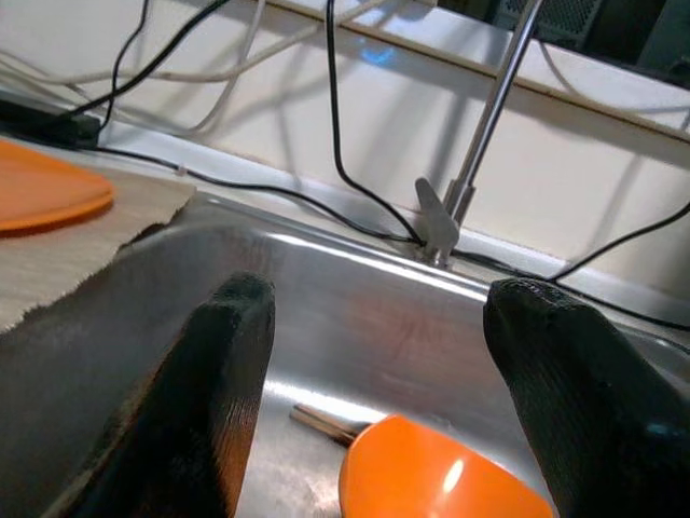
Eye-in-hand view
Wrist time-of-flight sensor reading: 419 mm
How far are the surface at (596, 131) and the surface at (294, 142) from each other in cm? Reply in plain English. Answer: Straight line: 33.7 cm.
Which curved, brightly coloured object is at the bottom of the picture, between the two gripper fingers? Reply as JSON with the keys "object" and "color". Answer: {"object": "bowl", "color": "orange"}
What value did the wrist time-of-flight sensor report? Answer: 419 mm
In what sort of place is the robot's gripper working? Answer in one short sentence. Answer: It is working over a stainless steel sink next to a pale wall.
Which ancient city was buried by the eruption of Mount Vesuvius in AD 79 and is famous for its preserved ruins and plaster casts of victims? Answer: Pompeii
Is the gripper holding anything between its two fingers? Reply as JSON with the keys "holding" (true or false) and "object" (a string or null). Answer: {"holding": false, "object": null}
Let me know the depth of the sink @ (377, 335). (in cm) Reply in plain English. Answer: Maybe 44.2 cm.
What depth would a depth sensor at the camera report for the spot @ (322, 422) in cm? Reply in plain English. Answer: 43.4 cm.
